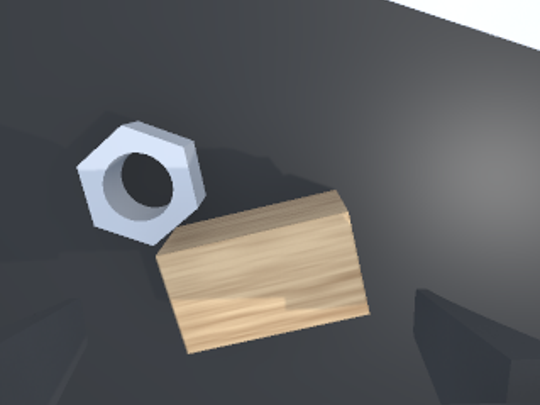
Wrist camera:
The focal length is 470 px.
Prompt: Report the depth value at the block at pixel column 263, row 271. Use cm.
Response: About 15.8 cm

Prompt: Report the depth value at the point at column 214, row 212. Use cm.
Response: About 19.0 cm

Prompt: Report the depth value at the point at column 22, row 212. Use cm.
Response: About 19.1 cm

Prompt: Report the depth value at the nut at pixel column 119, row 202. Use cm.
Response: About 17.7 cm

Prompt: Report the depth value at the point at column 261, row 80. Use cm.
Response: About 17.7 cm

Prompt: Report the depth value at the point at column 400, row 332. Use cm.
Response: About 20.2 cm

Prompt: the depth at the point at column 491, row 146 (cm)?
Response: About 18.2 cm

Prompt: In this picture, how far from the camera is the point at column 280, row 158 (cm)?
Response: About 18.4 cm

